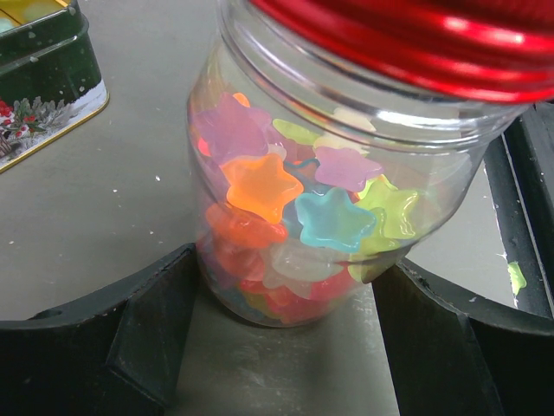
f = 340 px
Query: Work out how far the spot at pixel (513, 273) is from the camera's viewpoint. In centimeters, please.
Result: Looks like 19.8 centimeters.
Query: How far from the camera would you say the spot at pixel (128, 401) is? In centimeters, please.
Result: 8.3 centimeters.
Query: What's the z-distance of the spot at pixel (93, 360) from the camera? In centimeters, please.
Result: 6.8 centimeters or so.
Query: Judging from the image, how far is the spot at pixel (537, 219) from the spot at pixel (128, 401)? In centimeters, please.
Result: Roughly 25.0 centimeters in a straight line.
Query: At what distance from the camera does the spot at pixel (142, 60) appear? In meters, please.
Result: It's 0.210 meters away.
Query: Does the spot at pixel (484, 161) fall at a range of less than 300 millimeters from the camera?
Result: yes
